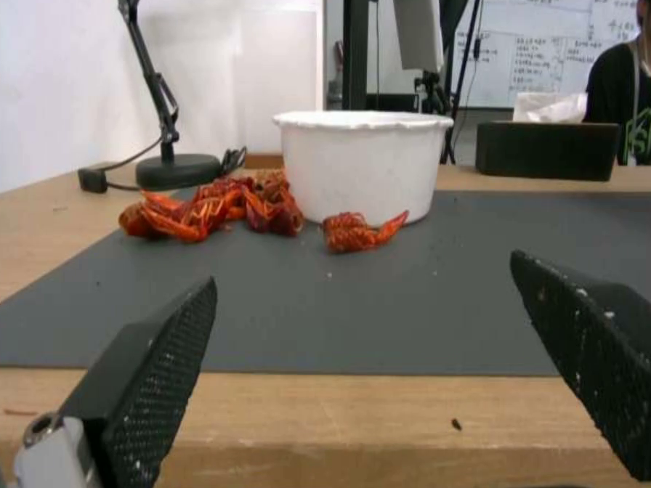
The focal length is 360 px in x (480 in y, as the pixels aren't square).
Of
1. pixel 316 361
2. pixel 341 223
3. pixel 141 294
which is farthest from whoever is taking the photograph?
pixel 341 223

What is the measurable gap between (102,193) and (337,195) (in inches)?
15.52

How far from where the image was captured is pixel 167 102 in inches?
24.68

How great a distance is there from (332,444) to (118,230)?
34.6 cm

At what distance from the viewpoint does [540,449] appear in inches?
6.24

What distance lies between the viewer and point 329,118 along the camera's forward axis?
0.547m

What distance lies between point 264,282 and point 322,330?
0.250ft

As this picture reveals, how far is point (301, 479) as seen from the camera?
0.164 metres

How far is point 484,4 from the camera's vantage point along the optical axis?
2287mm

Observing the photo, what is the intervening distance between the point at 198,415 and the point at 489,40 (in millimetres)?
2670

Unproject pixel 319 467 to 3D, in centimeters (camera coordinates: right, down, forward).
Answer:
(-0.3, 7.7, 16.2)

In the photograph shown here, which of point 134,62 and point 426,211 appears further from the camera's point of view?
point 134,62

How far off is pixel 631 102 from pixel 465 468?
6.622 feet

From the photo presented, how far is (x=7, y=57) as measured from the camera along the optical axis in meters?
0.734

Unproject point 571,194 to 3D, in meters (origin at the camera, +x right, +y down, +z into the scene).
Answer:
(0.393, -0.060, 0.560)

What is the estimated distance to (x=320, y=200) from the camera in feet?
1.306

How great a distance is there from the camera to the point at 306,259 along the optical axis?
33.4cm

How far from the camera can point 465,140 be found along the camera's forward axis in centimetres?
257.9

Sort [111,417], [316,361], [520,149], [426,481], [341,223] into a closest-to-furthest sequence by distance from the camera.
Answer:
1. [111,417]
2. [426,481]
3. [316,361]
4. [341,223]
5. [520,149]

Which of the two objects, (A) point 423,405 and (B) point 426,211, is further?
(B) point 426,211

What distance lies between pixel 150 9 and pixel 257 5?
21.6cm

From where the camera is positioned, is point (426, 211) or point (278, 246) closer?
point (278, 246)

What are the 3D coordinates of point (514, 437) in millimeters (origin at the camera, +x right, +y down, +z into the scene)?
(88, 68, 163)
